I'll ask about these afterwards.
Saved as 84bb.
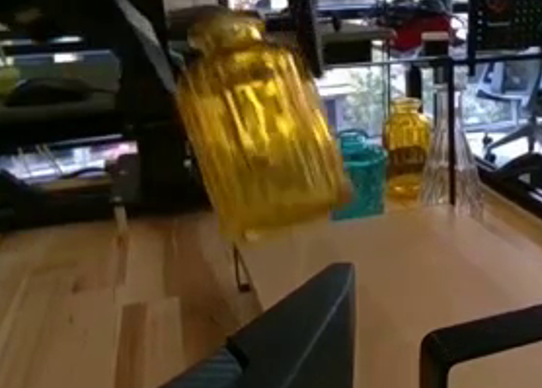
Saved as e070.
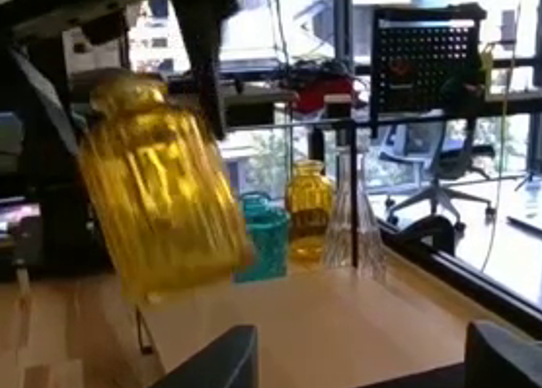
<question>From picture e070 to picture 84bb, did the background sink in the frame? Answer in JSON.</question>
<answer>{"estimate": "no"}</answer>
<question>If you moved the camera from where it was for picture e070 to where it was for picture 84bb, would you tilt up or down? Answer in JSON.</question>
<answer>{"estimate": "down"}</answer>
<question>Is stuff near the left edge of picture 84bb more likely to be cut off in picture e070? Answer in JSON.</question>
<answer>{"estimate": "yes"}</answer>
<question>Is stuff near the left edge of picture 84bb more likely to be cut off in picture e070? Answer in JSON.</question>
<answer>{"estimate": "yes"}</answer>
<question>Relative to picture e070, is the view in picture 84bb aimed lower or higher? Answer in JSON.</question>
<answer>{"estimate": "lower"}</answer>
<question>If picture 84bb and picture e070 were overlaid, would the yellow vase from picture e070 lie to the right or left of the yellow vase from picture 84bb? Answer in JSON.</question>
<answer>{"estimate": "left"}</answer>
